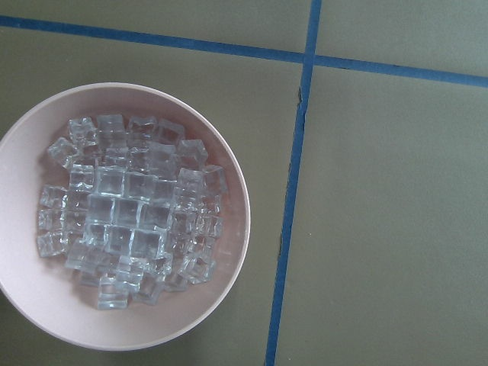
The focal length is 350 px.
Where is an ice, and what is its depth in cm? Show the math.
Location: (53, 194)
Endpoints: (41, 194), (62, 198)
Size in the image = sqrt((62 - 41)**2 + (198 - 194)**2) = 21 px
Physical size ~ 1.9 cm
Distance = focal length * physical size / size in the image = 350 * 1.9 / 21 = 31.7 cm
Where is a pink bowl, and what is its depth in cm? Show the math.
Location: (44, 290)
Endpoints: (125, 84), (125, 349)
Size in the image = 349 - 84 = 265 px
Physical size ~ 20.5 cm
Distance = focal length * physical size / size in the image = 350 * 20.5 / 265 = 27.1 cm
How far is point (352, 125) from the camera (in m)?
0.361
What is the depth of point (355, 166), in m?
0.363
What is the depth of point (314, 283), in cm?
36.9
